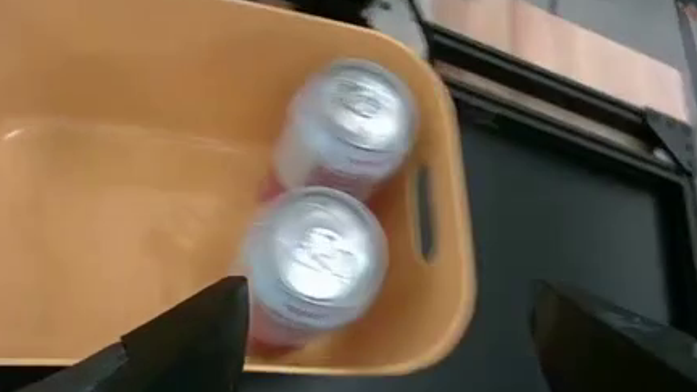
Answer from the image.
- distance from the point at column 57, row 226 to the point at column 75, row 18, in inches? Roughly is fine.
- 5 in
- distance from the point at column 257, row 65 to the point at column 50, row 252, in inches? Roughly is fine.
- 6 in
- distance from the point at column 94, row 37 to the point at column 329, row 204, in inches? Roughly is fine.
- 7 in
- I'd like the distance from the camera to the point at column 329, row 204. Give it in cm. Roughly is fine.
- 23 cm
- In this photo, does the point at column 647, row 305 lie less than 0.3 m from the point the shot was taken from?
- nope
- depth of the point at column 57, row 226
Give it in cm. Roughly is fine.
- 31 cm
